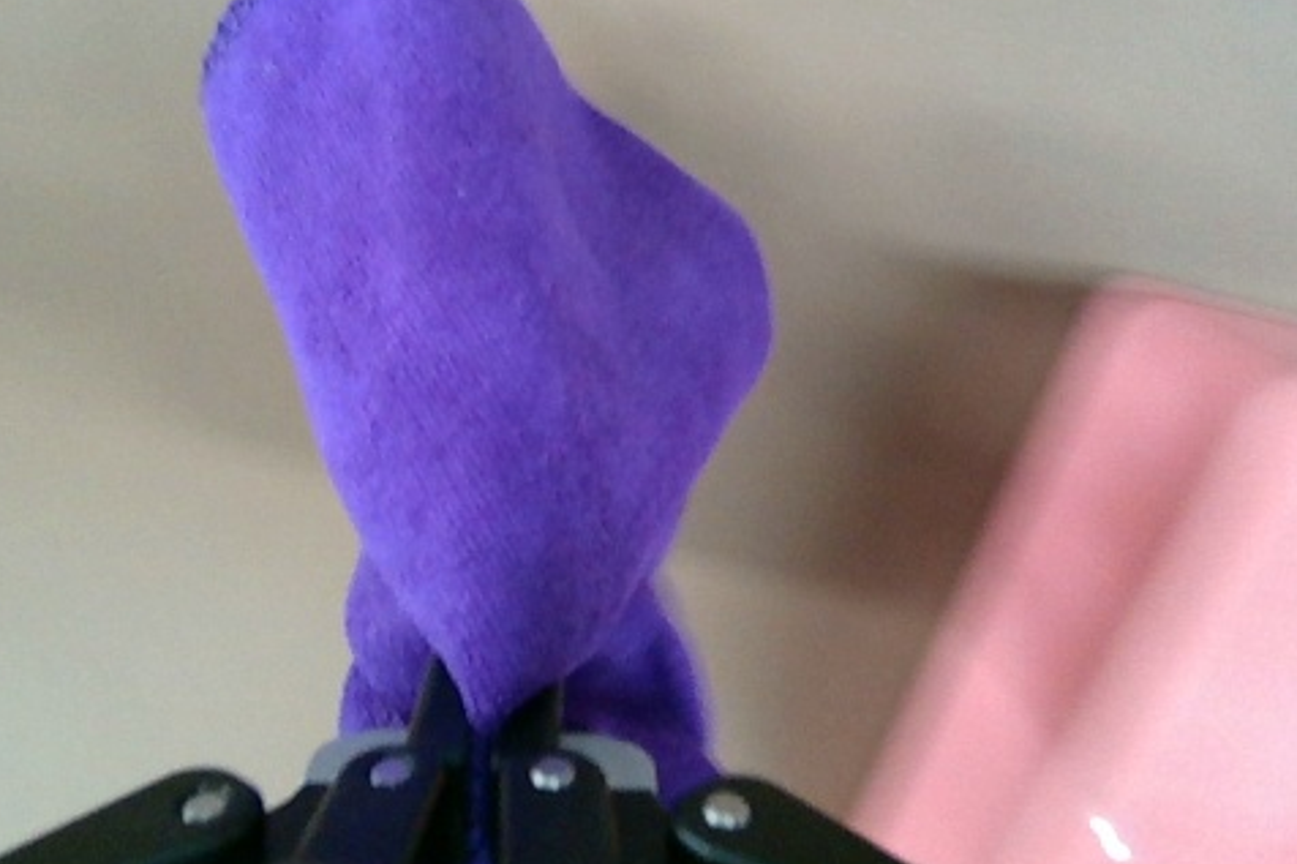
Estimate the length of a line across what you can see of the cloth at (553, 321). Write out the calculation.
Actual size ≈ 7.8 cm
Edge pixels: (300, 379), (760, 275)
Size in the image = √((760 − 300)² + (379 − 275)²) = 472 px
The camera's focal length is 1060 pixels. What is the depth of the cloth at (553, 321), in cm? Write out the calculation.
Distance from the camera = focal length × actual size / size in the image = 1060 × 7.8 / 472 = 17.5 cm
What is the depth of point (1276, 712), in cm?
37.0
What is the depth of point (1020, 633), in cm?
36.2
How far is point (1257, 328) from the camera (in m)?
0.322
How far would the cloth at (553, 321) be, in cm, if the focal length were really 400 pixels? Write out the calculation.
Distance from the camera = focal length × actual size / size in the image = 400 × 7.8 / 472 = 6.6 cm
